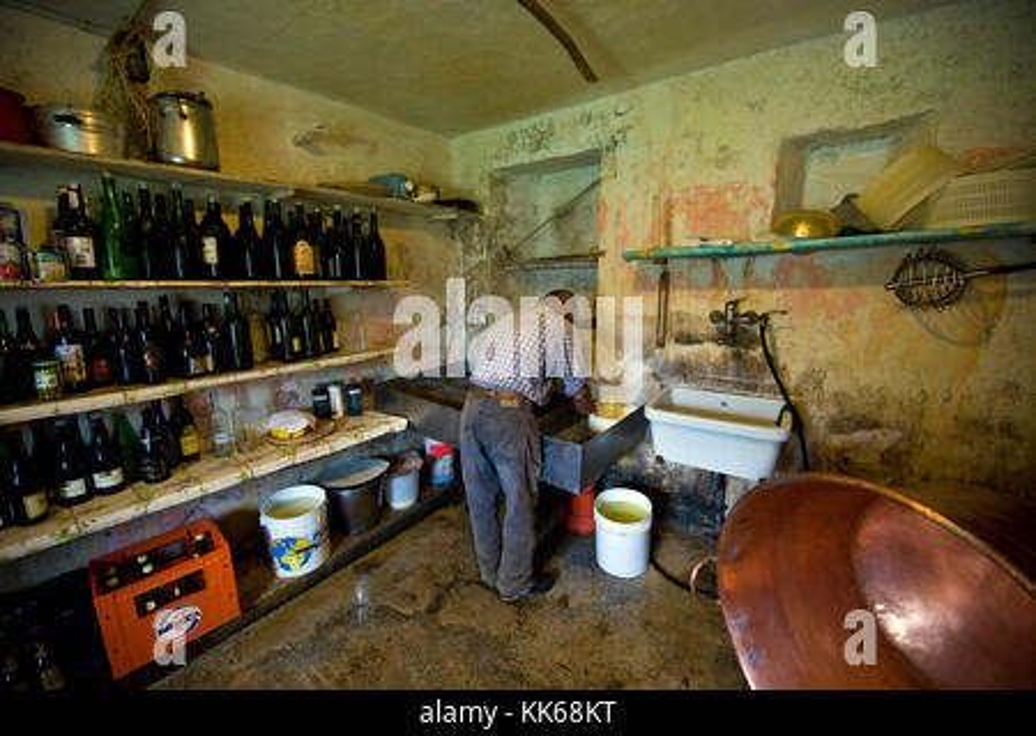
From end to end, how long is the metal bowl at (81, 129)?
0.26 m

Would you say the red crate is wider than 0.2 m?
yes

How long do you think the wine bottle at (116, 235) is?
0.32 m

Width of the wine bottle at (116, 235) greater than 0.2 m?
no

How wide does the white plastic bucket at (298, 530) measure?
0.32 m

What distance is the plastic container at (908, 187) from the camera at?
1.44 m

